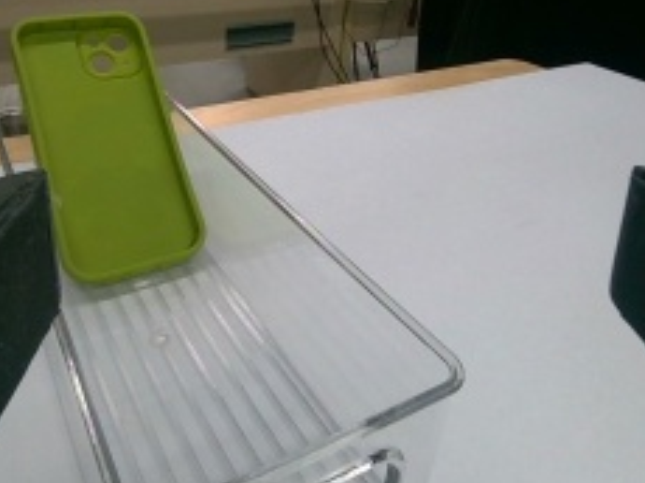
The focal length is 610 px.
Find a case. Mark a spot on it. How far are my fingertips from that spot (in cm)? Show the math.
Where the fingertips would meet: pixel (323, 191), depth ≈ 11.2 cm
Case: pixel (107, 150), depth ≈ 33.3 cm
Forward = object depth - fingertip depth = 33.3 - 11.2 = 22.1 cm
Right of the fingertips ≈ -9.7 cm
Down from the fingertips ≈ -1.0 cm
Distance = √(forward² + right² + down²) = √(22.1² + (-9.7)² + (-1.0)²) = 24.2 cm
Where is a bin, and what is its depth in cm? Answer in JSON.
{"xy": [374, 313], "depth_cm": 20.4}
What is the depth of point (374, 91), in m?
0.658
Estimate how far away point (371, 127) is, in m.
0.511
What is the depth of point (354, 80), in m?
1.882
